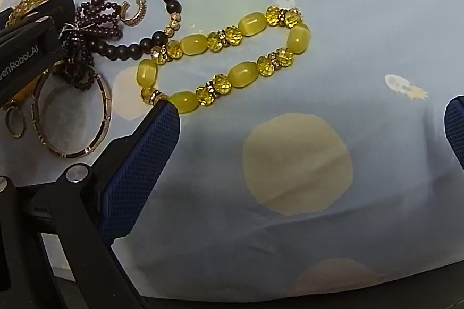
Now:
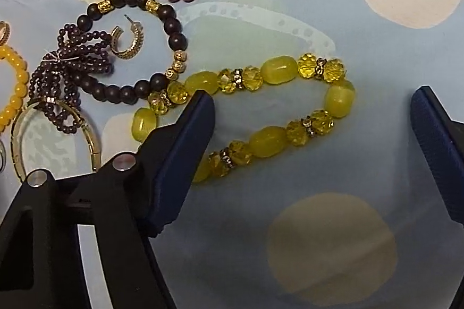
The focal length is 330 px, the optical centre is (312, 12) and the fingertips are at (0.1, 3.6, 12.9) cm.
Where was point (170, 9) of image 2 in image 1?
out of view
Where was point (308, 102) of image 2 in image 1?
[274, 43]
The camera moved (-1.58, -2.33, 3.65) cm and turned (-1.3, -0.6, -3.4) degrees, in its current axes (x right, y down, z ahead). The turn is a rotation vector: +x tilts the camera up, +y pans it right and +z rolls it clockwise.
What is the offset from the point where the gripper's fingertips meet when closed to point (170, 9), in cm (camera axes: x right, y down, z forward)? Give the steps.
Match in image 1: out of view, so can't triangulate
Estimated depth ~ 13.6 cm
Right of the camera ~ -6.2 cm
Down from the camera ~ -0.1 cm
Offset = (right, down, depth) - fingertips = (-6.2, -0.1, 13.6) - (0.1, 3.6, 12.9) = (-6.3, -3.7, 0.7) cm
Would the fingertips close on that exact spot? no
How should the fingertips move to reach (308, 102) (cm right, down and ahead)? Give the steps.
Match in image 1: (274, 43)
Lens distortion: small
Without the rotation = (274, 43) rotated by (1.3, 0.6, 3.4) degrees = (276, 33)
Parallax in y = 33 - 102 = -69 px
Pixels from centre = 33 - 12 = 21 px
Depth = (focal length * move down - pixels from centre * move ahead) / parallax = (330 * (-2.33) - 21 * 3.65) / (-69) = (-768.9 - 76.65) / (-69) = -845.55 / (-69) = 12.3 cm
Right of the camera = (x - centre x) * depth / focal length = (308 - 312) * 12.3 / 330 = -0.1 cm
Down from the camera = (y - centre y) * depth / focal length = (102 - 12) * 12.3 / 330 = 3.4 cm
Offset = (right, down, depth) - fingertips = (-0.1, 3.4, 12.3) - (0.1, 3.6, 12.9) = (-0.2, -0.2, -0.6) cm
Would the fingertips close on that exact spot? yes
